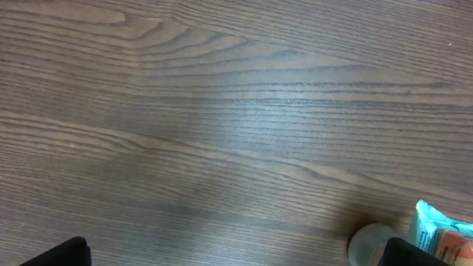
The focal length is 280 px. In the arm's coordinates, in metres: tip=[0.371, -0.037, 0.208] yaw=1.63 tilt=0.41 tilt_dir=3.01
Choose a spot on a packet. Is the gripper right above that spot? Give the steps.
Packet: pixel (459, 242)
Where the gripper would land: (214, 174)
Gap right in the picture ≈ 0.172 m
Gap up in the picture ≈ -0.034 m
Picture right, in the arm's axes = (cos(yaw), sin(yaw)) = (cos(1.63), sin(1.63)) = (-0.059, 0.998)
Picture up, in the arm's axes = (-sin(yaw), cos(yaw)) = (-0.998, -0.059)
Move = gap right × picture right + gap up × picture up = 0.172 × (-0.059, 0.998) + (-0.034) × (-0.998, -0.059) = (0.024, 0.174) m
Goal = tip + move = (0.371, -0.037) + (0.024, 0.174) = (0.395, 0.137) m
Distance to move = √(0.024² + 0.174²) = 0.176 m
Lined up (within 0.02 m)? 0.176 ≥ 0.02, so no
